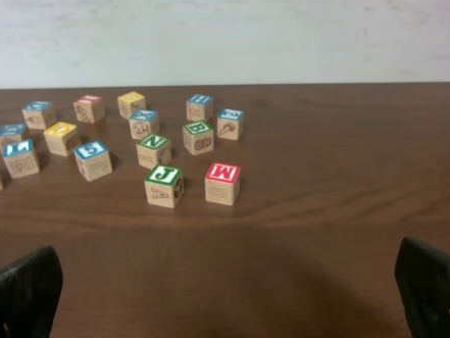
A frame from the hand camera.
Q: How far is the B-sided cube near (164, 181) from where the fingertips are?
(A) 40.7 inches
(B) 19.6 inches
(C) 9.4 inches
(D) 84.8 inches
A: (C)
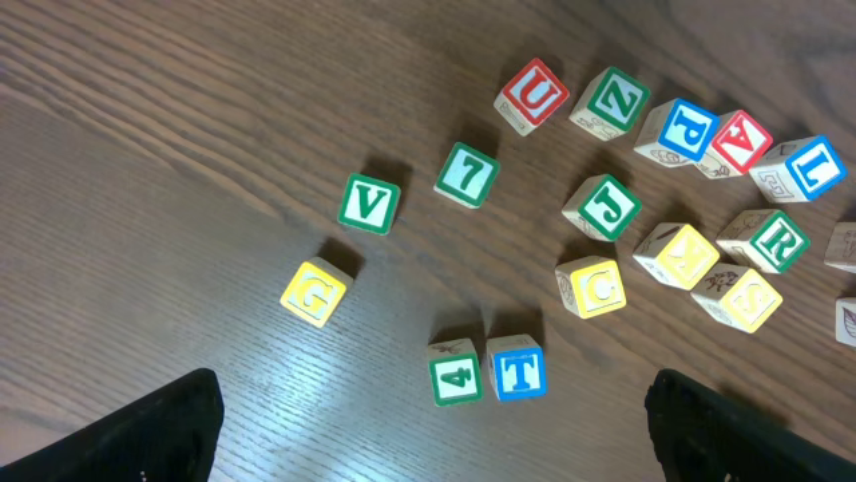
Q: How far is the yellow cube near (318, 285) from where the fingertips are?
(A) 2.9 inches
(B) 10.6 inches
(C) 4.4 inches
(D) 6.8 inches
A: (D)
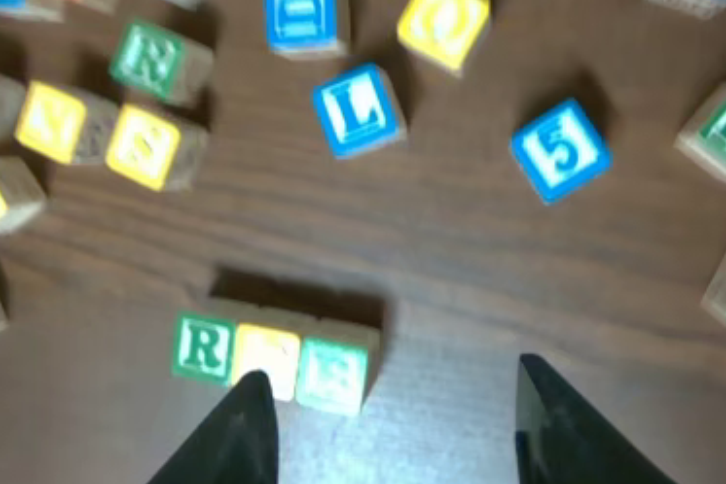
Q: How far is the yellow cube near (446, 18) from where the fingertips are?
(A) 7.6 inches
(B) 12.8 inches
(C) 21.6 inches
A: (A)
